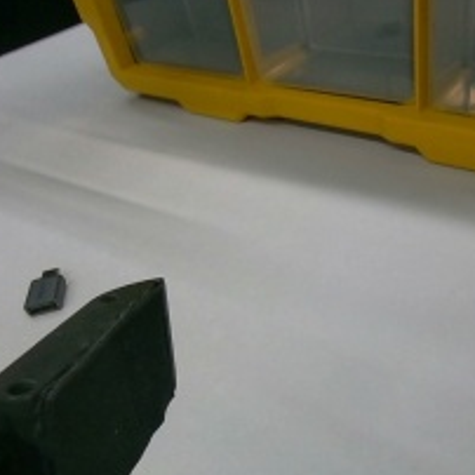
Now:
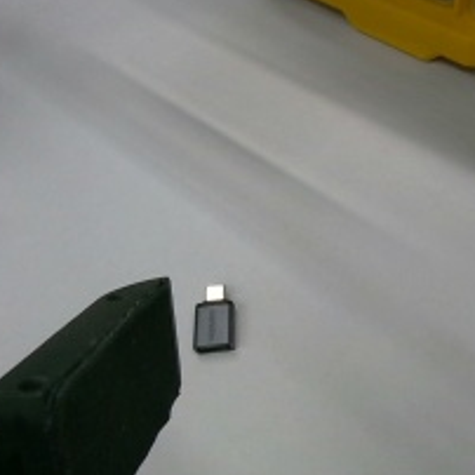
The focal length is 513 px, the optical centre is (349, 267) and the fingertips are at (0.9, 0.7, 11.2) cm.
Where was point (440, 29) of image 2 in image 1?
[241, 94]
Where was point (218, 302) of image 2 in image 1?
[50, 276]
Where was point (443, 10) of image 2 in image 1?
[240, 83]
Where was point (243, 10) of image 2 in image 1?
[106, 112]
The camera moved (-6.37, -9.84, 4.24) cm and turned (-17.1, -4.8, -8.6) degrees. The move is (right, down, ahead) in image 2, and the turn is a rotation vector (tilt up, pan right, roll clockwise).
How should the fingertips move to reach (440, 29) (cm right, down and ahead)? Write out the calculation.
Match in image 1: (241, 94)
Lens distortion: small
Without the rotation = (241, 94) rotated by (17.1, 4.8, 8.6) degrees = (315, -112)
Disparity in y = -112 − 29 = -141 px
Pixels from centre = -112 − 267 = -379 px
Depth = (focal length × move down − pixels from centre × move ahead) / disparity = (513 × (-9.84) − (-379) × 4.24) / (-141) = (-5047.92 − (-1606.96)) / (-141) = -3440.96 / (-141) = 24.4 cm
Right of the camera = (x − centre x) × depth / focal length = (440 − 349) × 24.4 / 513 = 4.3 cm
Down from the camera = (y − centre y) × depth / focal length = (29 − 267) × 24.4 / 513 = -11.3 cm
From the fingertips = (right, down, depth) − fingertips = (4.3, -11.3, 24.4) − (0.9, 0.7, 11.2) = (3.4, -12.0, 13.2) cm
Between the fingers? no
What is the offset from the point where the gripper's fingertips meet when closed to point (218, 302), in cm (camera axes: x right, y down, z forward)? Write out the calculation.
Match in image 1: (50, 276)
Lens distortion: small
Without the rotation = (50, 276) rotated by (17.1, 4.8, 8.6) degrees = (105, 80)
Disparity in y = 80 − 302 = -222 px
Pixels from centre = 80 − 267 = -187 px
Depth = (focal length × move down − pixels from centre × move ahead) / disparity = (513 × (-9.84) − (-187) × 4.24) / (-222) = (-5047.92 − (-792.88)) / (-222) = -4255.04 / (-222) = 19.2 cm
Right of the camera = (x − centre x) × depth / focal length = (218 − 349) × 19.2 / 513 = -4.9 cm
Down from the camera = (y − centre y) × depth / focal length = (302 − 267) × 19.2 / 513 = 1.3 cm
From the fingertips = (right, down, depth) − fingertips = (-4.9, 1.3, 19.2) − (0.9, 0.7, 11.2) = (-5.8, 0.6, 8.0) cm
Between the fingers? no
